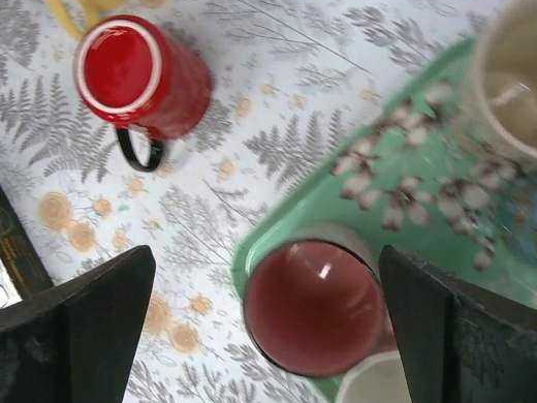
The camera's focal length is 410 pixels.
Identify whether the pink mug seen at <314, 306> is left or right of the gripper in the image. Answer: right
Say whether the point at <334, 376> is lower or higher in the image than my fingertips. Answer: lower
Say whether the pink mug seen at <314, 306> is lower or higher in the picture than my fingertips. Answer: lower
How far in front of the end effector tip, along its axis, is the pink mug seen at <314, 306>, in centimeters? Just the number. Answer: 4.0
